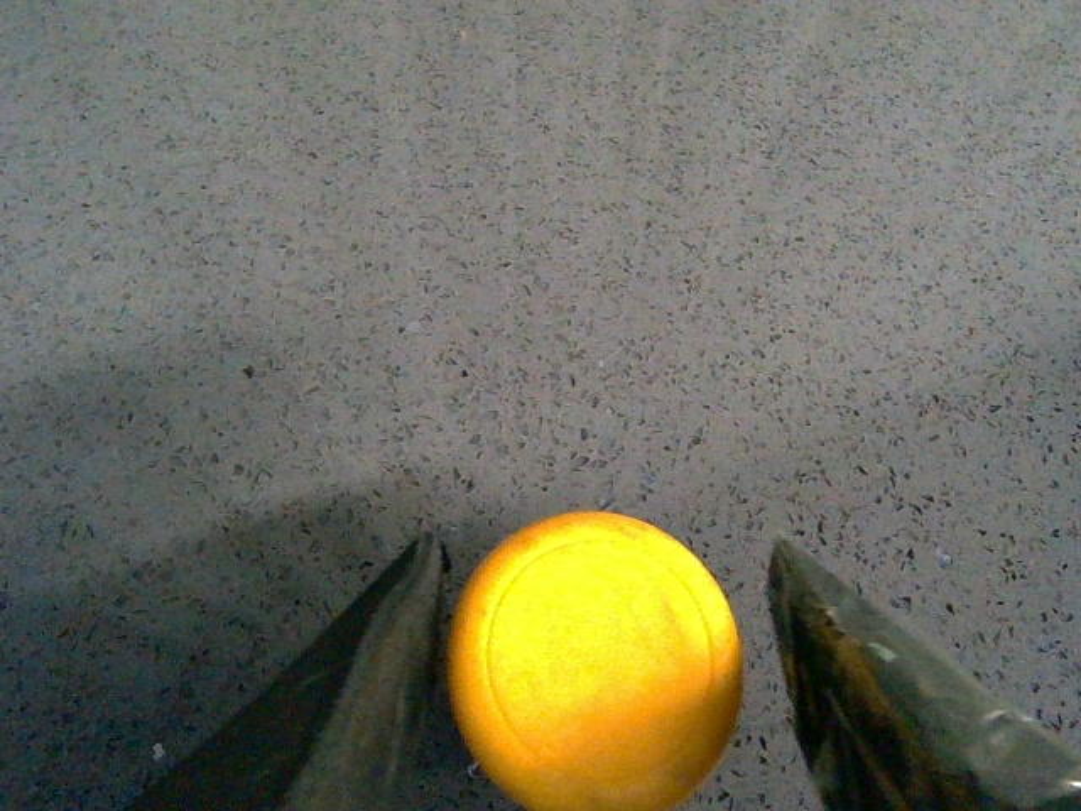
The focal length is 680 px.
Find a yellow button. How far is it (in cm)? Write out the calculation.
Position in the image: (595, 659)
Endpoints: (448, 661), (740, 661)
Apparent size = 740 − 448 = 292 px
Physical size ≈ 3.5 cm
Distance from the camera = focal length × physical size ÷ apparent size = 680 × 3.5 ÷ 292 = 8.2 cm
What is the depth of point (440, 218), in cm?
20.8
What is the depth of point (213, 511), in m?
0.156
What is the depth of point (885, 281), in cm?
20.2
